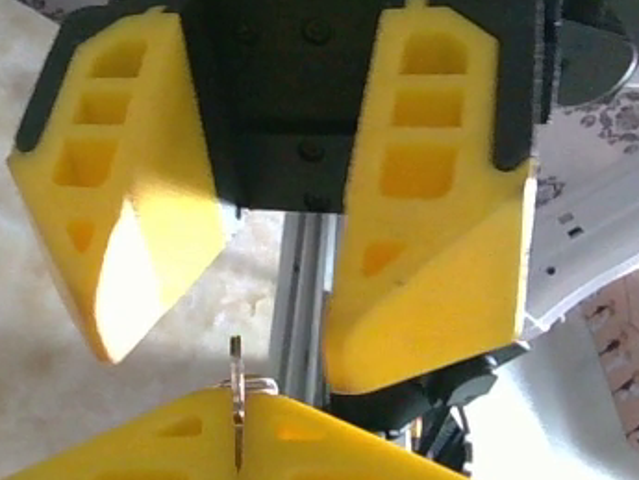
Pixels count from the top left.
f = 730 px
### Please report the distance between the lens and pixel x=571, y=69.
9.7 inches.

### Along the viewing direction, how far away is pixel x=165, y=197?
5.2 inches.

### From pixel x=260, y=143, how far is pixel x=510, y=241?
3.2 inches.

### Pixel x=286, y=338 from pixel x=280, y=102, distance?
15.9 inches.

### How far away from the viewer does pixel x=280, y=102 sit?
6.7 inches.

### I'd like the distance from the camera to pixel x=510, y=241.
4.3 inches.

